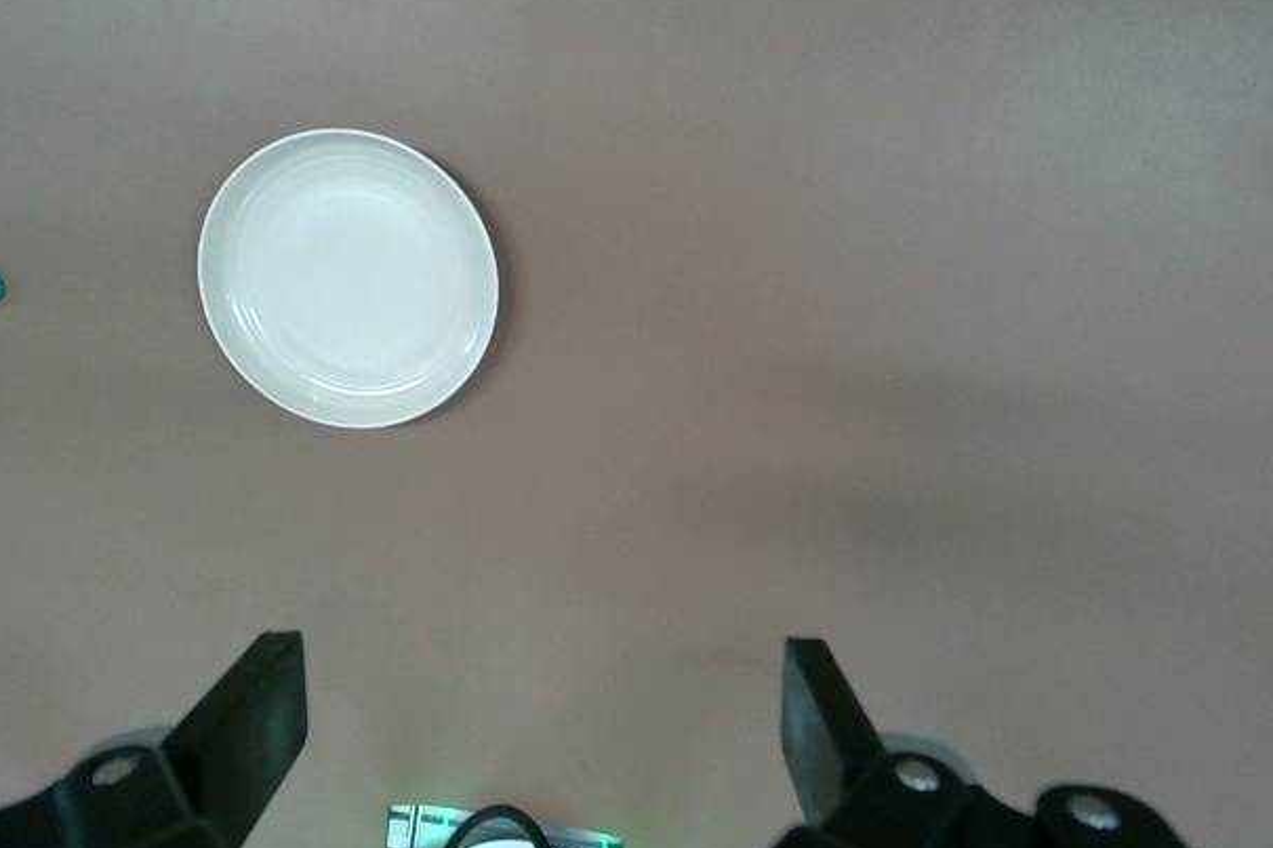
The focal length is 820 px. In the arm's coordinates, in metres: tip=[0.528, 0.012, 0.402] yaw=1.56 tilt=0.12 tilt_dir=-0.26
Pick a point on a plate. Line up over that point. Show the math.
Plate: pixel (344, 251)
Spot straight below the gripper: (601, 307)
Offset right in the picture ≈ -0.172 m
Offset up in the picture ≈ 0.041 m
Picture right, in the arm's axes = (cos(yaw), sin(yaw)) = (cos(1.56), sin(1.56)) = (0.011, 1.000)
Picture up, in the arm's axes = (-sin(yaw), cos(yaw)) = (-1.000, 0.011)
Move = offset right × picture right + offset up × picture up = -0.172 × (0.011, 1.000) + 0.041 × (-1.000, 0.011) = (-0.043, -0.172) m
New position = tip + move = (0.528, 0.012) + (-0.043, -0.172) = (0.485, -0.160) m
Length of the move = √((-0.043)² + (-0.172)²) = 0.177 m
Lined up before the move (within 0.02 m)? 0.177 ≥ 0.02, so no
